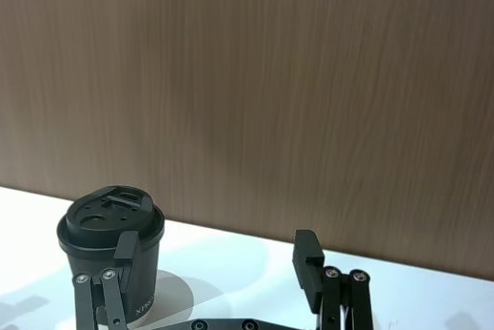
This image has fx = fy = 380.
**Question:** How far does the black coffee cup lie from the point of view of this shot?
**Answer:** 280 mm

